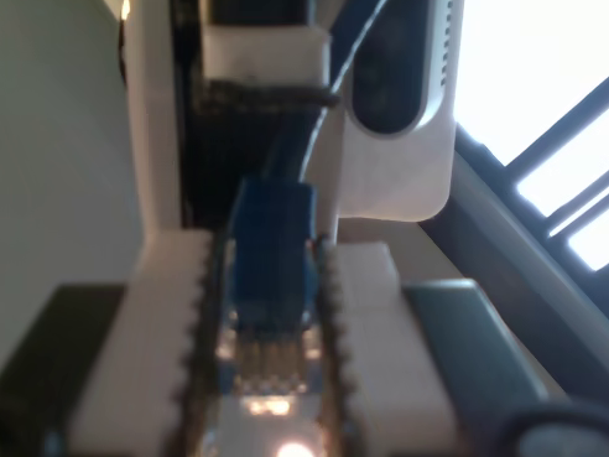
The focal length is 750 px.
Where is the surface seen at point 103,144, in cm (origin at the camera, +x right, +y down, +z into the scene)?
(-68.8, -28.7, 257.4)

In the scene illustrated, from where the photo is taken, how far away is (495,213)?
261.3cm

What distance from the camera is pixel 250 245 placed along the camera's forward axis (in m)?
0.116

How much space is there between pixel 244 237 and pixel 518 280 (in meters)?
2.592

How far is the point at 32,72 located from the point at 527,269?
71.30 inches

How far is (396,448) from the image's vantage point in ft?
0.238

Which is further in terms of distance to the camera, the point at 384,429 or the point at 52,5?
the point at 52,5

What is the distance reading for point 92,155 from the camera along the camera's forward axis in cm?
256.6

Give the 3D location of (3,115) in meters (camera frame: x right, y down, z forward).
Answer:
(-1.004, -0.374, 2.513)

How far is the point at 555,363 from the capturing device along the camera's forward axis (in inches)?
101.79

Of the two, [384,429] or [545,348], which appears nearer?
[384,429]

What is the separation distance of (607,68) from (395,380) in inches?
104.39

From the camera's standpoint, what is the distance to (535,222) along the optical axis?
8.634ft

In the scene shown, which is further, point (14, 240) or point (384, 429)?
point (14, 240)

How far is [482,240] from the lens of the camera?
2623 mm

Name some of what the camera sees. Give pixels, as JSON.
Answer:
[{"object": "bright-blue cable", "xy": [272, 248]}]

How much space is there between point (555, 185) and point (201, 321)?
2.661 m

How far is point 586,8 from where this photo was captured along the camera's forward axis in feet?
8.210
